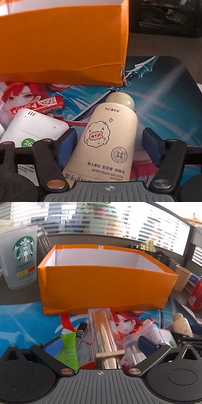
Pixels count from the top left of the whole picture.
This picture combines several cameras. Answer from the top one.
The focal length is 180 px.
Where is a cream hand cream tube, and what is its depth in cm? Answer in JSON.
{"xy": [110, 134], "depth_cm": 11.8}
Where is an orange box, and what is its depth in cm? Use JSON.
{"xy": [43, 35], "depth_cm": 18.7}
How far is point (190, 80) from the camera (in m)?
0.234
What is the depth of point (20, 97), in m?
0.218
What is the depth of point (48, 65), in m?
0.212
